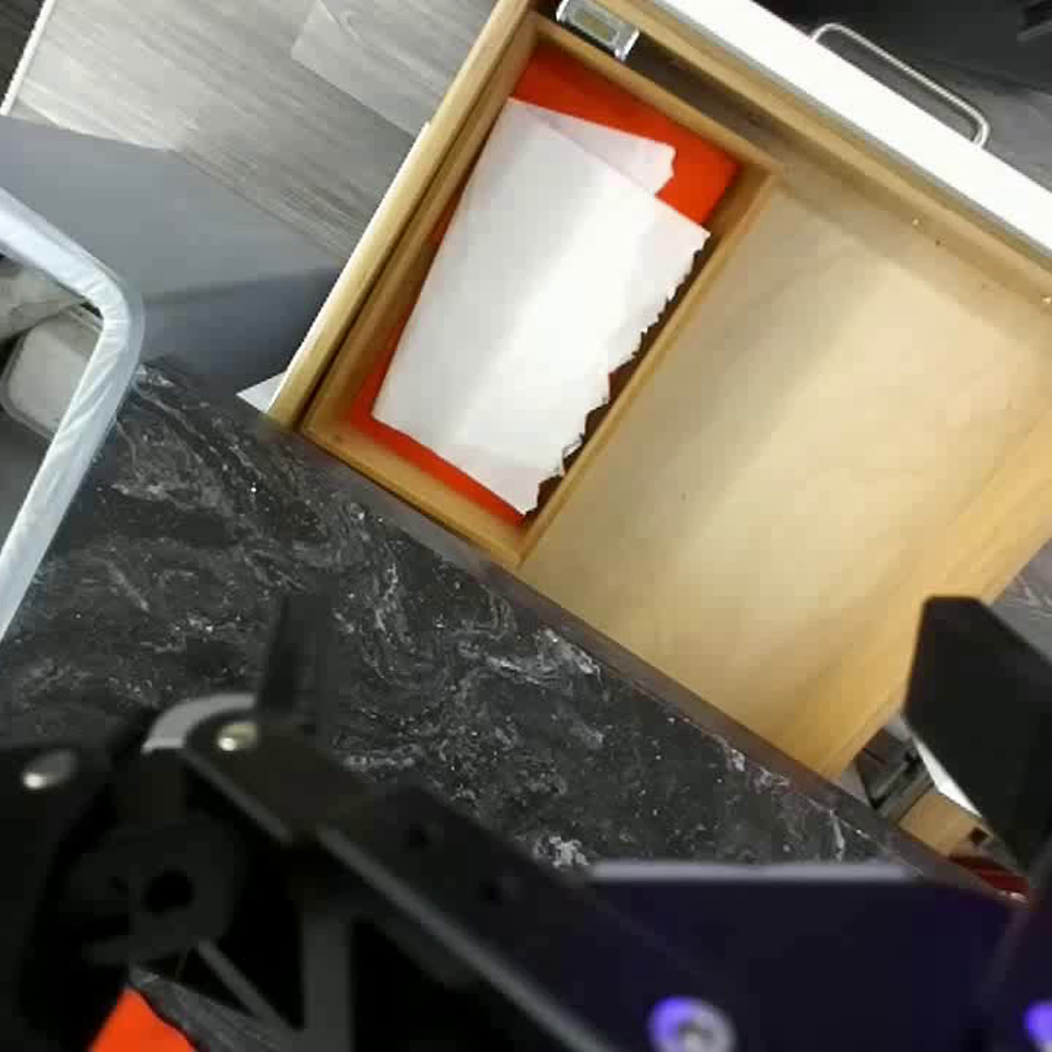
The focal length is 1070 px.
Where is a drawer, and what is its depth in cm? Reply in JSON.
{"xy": [892, 389], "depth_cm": 62.1}
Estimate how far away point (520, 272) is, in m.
0.628
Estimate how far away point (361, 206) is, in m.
1.390
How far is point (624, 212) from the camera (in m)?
0.602
